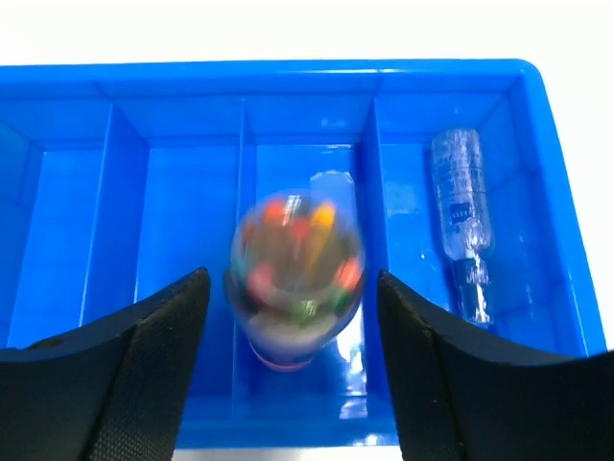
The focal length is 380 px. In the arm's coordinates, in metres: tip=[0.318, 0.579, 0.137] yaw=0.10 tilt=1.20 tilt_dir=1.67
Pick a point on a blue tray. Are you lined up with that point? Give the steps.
Blue tray: pixel (144, 105)
Spot straight below the gripper: (294, 311)
Gap right in the picture ≈ -0.096 m
Gap up in the picture ≈ 0.119 m
Picture right, in the arm's axes = (cos(yaw), sin(yaw)) = (cos(0.10), sin(0.10)) = (0.995, 0.100)
Picture up, in the arm's axes = (-sin(yaw), cos(yaw)) = (-0.100, 0.995)
Move = gap right × picture right + gap up × picture up = -0.096 × (0.995, 0.100) + 0.119 × (-0.100, 0.995) = (-0.107, 0.109) m
Goal = tip + move = (0.318, 0.579) + (-0.107, 0.109) = (0.211, 0.688) m
Length of the move = √((-0.107)² + 0.109²) = 0.153 m
Lined up (within 0.02 m)? 0.153 ≥ 0.02, so no
